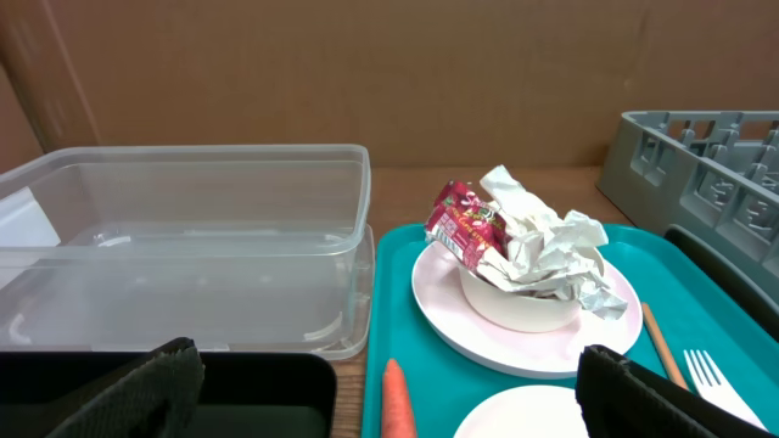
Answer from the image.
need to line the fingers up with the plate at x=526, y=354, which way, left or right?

Right

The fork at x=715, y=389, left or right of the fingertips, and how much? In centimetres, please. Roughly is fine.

Right by 22 centimeters

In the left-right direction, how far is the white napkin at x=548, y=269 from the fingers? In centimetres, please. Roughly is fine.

Right by 11 centimeters

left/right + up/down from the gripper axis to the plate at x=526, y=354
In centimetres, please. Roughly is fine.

Right by 10 centimeters and down by 14 centimeters

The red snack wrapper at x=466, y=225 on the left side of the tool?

No

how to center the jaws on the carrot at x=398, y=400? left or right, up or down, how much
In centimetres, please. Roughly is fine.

Right by 1 centimeter; down by 14 centimeters

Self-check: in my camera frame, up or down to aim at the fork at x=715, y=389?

Down

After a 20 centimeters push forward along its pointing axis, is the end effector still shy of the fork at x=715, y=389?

No

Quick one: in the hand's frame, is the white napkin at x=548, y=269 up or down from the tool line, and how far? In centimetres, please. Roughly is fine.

Down by 7 centimeters

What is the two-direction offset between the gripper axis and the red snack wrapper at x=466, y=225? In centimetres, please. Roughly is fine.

Right by 6 centimeters and down by 7 centimeters

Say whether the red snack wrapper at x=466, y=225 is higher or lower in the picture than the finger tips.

Higher

